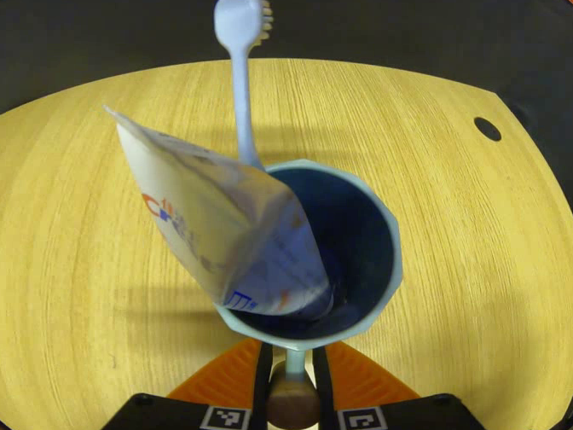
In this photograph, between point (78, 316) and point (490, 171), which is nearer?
point (78, 316)

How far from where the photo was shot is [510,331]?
0.19m

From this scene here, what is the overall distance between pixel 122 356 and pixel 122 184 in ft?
0.64

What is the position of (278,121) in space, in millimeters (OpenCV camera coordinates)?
(-9, -118, 288)

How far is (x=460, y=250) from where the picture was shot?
231mm

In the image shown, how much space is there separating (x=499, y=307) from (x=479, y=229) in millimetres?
99

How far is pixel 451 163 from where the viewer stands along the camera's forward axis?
277 millimetres

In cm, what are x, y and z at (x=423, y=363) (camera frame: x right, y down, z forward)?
(11.9, 14.6, 18.2)

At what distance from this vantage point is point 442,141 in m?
0.29

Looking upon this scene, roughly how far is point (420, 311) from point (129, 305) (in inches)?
10.10

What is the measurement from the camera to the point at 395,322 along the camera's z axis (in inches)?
7.93

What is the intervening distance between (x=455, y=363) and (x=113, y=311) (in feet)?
1.04

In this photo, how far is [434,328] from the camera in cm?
19.7

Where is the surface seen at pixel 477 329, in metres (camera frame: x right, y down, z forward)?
(0.185, 0.125, 0.195)

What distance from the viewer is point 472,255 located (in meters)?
0.23

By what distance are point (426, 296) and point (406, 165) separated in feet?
0.51

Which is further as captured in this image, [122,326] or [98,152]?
[98,152]

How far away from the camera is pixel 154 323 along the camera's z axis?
7.62 inches

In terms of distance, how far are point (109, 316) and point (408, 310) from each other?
0.875 ft

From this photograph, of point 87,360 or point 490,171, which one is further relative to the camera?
point 490,171

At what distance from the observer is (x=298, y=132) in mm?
281
